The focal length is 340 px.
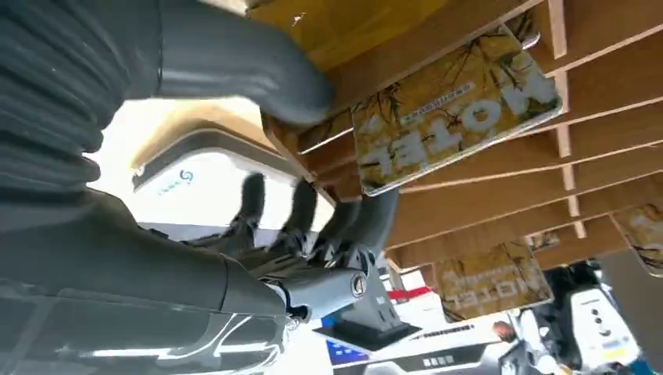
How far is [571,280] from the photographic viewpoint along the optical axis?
71.78 inches

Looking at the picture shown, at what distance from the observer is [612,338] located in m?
1.651

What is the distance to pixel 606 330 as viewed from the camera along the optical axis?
1.665 m
